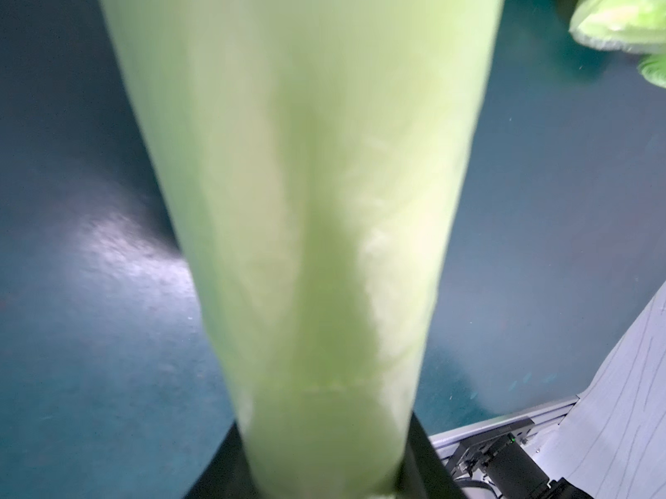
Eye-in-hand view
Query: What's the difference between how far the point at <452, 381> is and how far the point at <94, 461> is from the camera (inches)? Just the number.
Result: 5.7
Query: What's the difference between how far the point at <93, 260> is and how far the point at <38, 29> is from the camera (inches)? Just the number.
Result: 1.2
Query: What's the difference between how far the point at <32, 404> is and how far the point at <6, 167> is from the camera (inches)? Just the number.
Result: 1.3
